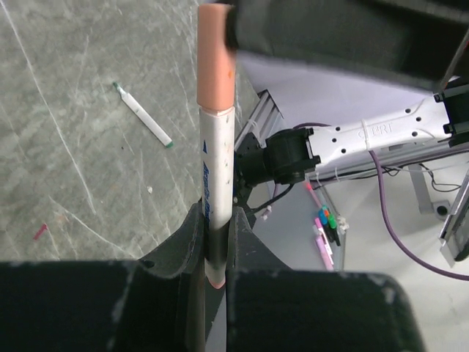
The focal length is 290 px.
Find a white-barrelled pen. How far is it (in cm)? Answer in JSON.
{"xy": [129, 100], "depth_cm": 37.8}
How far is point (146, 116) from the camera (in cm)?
39.1
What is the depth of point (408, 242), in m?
1.041
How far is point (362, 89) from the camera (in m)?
0.673
